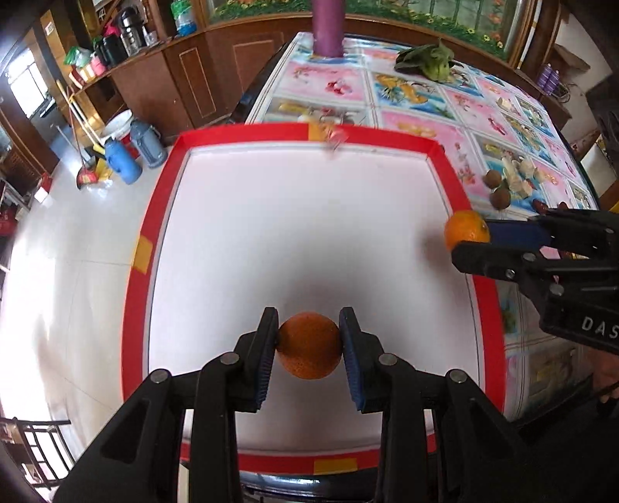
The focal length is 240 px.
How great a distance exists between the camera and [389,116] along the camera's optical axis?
258 millimetres

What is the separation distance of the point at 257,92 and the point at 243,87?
3.921 ft

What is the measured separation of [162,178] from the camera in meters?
0.176

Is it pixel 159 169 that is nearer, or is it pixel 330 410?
pixel 330 410

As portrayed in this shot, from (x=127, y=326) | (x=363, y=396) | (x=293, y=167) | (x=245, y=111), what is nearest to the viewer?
(x=363, y=396)

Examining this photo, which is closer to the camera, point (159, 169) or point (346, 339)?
point (346, 339)

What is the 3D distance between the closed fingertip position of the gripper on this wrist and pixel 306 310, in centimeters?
2.4

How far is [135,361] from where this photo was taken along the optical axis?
0.404ft

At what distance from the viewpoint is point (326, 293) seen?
0.160 meters

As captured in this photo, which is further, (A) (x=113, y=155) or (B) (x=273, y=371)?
(A) (x=113, y=155)

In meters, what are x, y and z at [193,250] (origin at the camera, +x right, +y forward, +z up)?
(-0.087, 0.168, 0.003)

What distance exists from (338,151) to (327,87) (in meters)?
0.164

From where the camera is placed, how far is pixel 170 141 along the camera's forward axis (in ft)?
4.233

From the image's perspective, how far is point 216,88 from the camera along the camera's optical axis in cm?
110.6

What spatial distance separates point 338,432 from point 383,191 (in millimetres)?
195

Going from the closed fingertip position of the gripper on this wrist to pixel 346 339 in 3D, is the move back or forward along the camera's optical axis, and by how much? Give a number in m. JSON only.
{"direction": "back", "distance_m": 0.031}

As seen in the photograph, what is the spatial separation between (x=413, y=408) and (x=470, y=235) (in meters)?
0.101

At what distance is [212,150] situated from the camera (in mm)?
210

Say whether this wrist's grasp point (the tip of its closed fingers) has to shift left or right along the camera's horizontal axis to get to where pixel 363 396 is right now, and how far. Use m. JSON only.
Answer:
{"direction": "right", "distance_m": 0.019}

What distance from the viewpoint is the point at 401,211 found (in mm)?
192

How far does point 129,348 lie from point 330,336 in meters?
0.137

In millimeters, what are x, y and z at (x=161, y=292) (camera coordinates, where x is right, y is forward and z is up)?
(-110, 154, -28)

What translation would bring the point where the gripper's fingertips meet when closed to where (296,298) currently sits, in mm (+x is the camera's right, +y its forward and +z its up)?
(-7, 27, 6)

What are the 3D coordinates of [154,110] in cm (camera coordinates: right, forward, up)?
(-93.7, 103.5, 89.2)

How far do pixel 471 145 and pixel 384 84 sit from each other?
170 mm

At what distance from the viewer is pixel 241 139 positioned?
0.205 meters

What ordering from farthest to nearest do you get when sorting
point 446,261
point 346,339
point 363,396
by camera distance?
point 446,261 → point 346,339 → point 363,396
